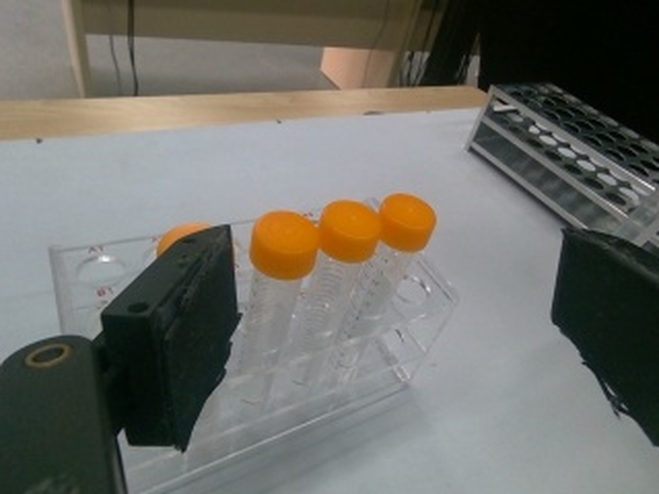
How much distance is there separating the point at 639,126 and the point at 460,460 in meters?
1.095

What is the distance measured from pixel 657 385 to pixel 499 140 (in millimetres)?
432

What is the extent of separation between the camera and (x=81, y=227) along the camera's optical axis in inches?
11.27

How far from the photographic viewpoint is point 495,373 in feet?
0.874

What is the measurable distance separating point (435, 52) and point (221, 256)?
5.342ft

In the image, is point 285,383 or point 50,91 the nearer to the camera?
point 285,383

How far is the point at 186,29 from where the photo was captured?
4.651ft

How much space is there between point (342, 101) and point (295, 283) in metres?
0.455

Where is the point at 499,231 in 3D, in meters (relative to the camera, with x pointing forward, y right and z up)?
(0.380, 0.147, 0.013)

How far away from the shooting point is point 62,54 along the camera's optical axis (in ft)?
6.337

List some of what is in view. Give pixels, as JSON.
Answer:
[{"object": "clear rack", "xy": [347, 348]}]

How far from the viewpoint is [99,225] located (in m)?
0.291

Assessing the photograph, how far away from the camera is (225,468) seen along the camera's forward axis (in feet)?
0.652

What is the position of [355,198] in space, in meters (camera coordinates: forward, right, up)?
(0.372, 0.022, 0.040)

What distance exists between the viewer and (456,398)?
248 mm

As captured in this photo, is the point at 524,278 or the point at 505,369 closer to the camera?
the point at 505,369

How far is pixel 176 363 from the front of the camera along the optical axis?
0.221ft

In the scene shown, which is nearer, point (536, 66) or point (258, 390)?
point (258, 390)
